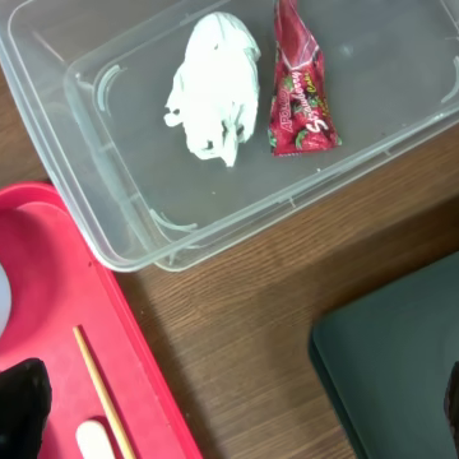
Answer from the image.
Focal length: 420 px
Are the gripper's fingertips right or left of the white tissue from this viewpoint?
A. left
B. right
=> B.
Could you check if the red snack wrapper is to the left or right of the white tissue in this image?
A. right
B. left
=> A.
In which vertical direction, as seen in the image, should the gripper move to get closer to the red snack wrapper?
A. down
B. up
=> B.
